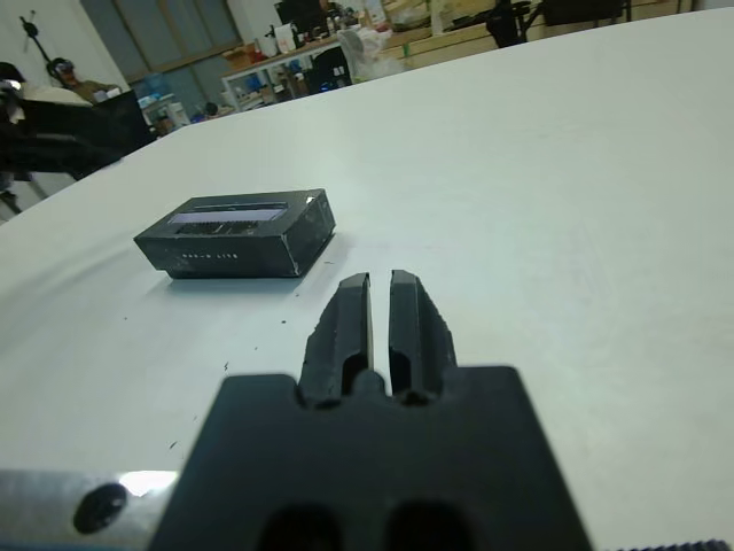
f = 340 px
Operator: Find the difference in distance from the camera, point (92, 218) versus point (236, 290). Use metres. Roughly is fine.
Robot: About 0.22 meters.
Operator: Does the camera see point (45, 264) at a greater distance than point (692, 258)?
Robot: Yes.
Operator: Check: point (690, 280) nearer than 0.2 meters to camera?
Robot: Yes.
